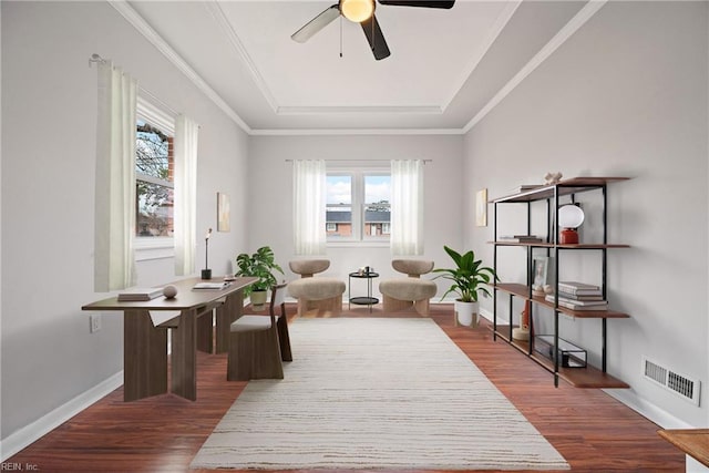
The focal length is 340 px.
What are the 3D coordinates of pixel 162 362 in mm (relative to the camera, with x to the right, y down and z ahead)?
(-1289, 847, 2287)

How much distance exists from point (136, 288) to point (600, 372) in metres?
3.39

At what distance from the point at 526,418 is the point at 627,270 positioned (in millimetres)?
1161

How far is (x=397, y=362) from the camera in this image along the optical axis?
2.96m

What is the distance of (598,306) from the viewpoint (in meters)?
2.27

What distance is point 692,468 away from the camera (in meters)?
1.06

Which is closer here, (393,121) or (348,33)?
(348,33)

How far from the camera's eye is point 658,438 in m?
1.89

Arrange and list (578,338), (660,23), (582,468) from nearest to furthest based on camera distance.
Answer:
1. (582,468)
2. (660,23)
3. (578,338)

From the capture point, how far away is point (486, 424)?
6.57 ft

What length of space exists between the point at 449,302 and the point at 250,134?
4155 mm

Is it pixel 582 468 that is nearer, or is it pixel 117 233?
pixel 582 468

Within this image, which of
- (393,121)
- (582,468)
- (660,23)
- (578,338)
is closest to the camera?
(582,468)

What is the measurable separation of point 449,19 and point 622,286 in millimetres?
2388

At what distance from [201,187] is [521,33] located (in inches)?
137

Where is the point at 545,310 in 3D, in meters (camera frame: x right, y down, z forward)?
(1.78, 0.69, 3.18)

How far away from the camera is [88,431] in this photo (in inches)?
75.7

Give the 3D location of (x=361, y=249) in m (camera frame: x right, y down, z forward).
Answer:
(0.12, 0.22, 5.57)

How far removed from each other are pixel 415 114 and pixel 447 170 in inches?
44.1

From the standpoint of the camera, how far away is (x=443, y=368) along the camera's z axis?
112 inches

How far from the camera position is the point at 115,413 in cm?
212

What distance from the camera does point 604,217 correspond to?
237cm
